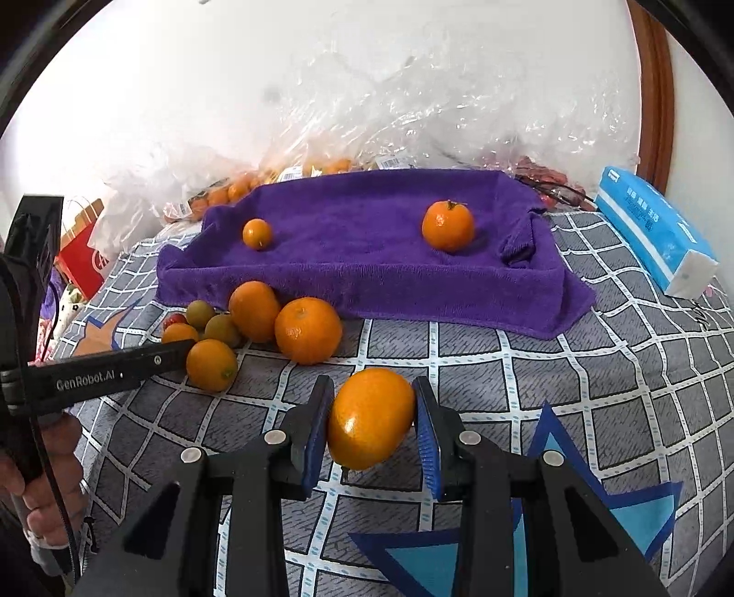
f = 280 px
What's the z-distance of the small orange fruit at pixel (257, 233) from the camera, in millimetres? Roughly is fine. Maybe 260 mm.
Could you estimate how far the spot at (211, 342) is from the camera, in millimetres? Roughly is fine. Close to 155 mm.
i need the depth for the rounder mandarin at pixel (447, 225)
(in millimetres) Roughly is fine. 203 mm from the camera.
